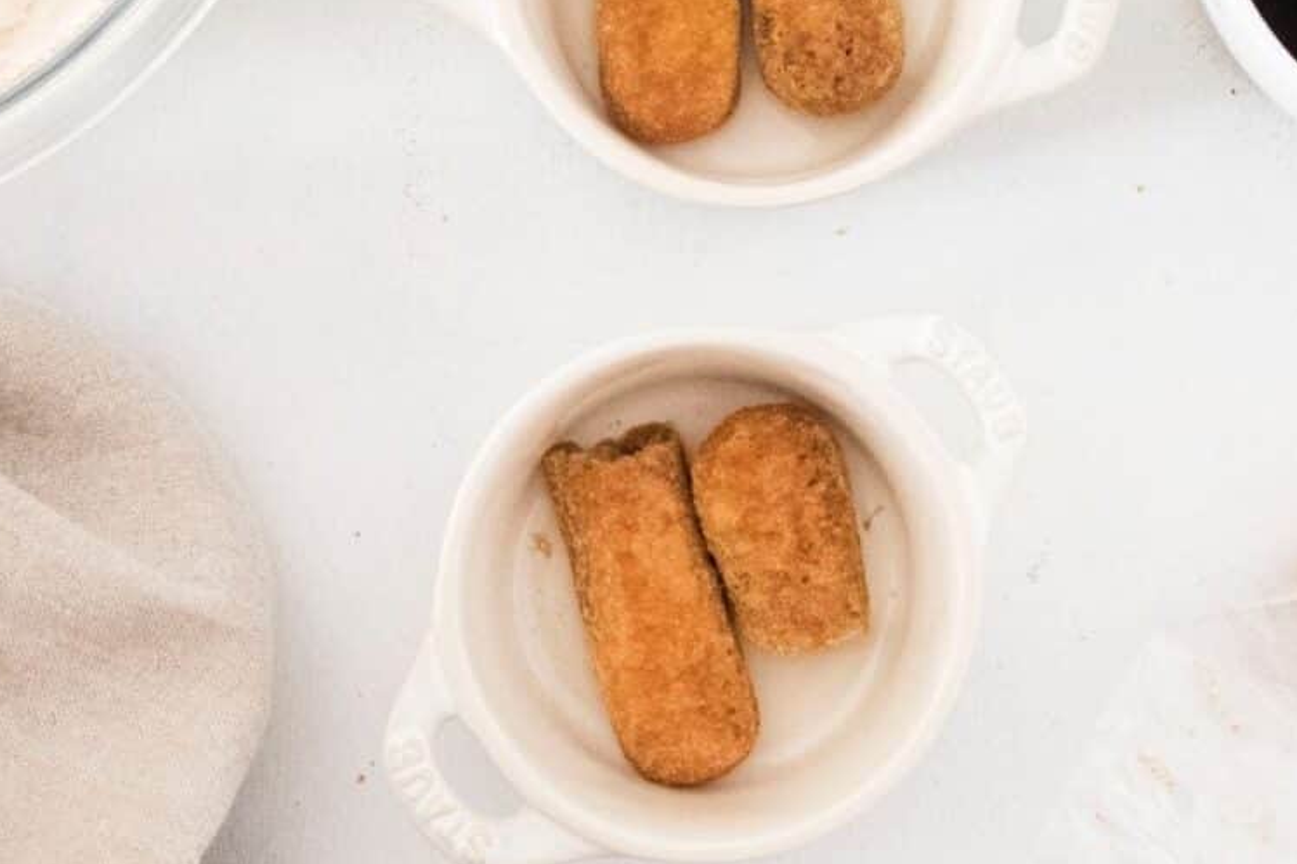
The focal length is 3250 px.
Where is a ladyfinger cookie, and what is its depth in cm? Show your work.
Position in the image: (654, 608)
Opposite edges: (604, 441), (704, 783)
Size in pixels = √((704 − 604)² + (783 − 441)²) = 356 px
True size ≈ 6.8 cm
Depth = focal length × true size ÷ size in pixels = 3250 × 6.8 ÷ 356 = 62.1 cm
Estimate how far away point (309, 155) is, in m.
0.635
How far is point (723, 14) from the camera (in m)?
0.618
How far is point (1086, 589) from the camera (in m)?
0.639
